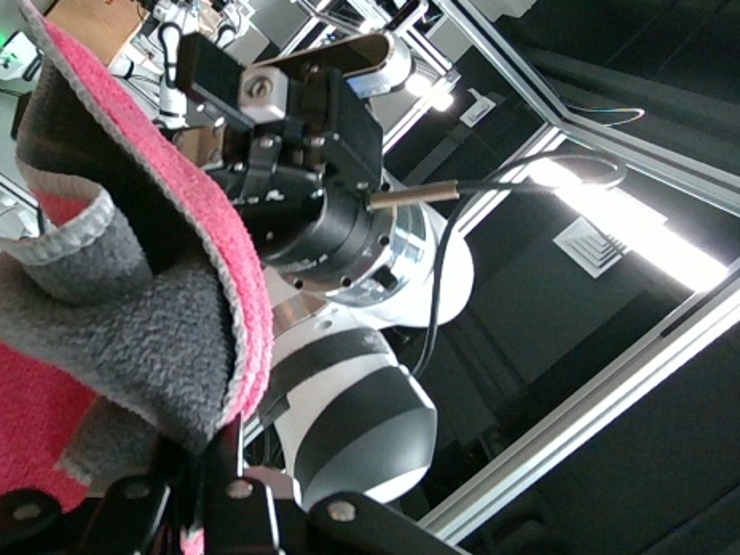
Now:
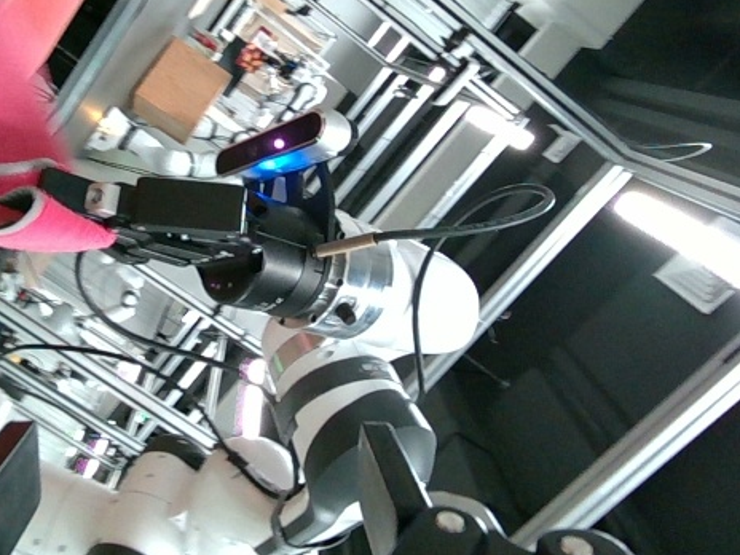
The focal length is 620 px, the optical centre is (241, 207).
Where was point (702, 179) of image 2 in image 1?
[642, 144]
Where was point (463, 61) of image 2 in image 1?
[411, 0]
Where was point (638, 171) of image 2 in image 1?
[575, 134]
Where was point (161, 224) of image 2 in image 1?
moved
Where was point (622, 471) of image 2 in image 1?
[550, 444]
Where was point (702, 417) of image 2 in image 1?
[633, 390]
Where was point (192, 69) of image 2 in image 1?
out of view
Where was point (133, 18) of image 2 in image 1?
out of view
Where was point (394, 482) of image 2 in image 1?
on the gripper
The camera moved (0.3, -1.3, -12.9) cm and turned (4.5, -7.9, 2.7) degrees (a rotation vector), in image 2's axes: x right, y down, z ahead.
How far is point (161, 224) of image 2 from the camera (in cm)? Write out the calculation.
Same point in image 1: it moved, so can't triangulate
Depth by eye ≈ 35.2 cm
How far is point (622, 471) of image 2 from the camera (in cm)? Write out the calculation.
Same point in image 1: (550, 444)
Lens distortion: small
Without the rotation = (550, 444) rotated by (-4.5, 7.9, -2.7) degrees = (693, 507)
Disparity in x = 693 − 622 = 71 px
Pixels from centre = 693 − 241 = 452 px
Depth = (focal length × move right − pixels from centre × move ahead) ÷ disparity = (620 × 0.3 − 452 × (-12.9)) ÷ 71 = (186 − (-5830.8)) ÷ 71 = 6016.8 ÷ 71 = 84.7 cm
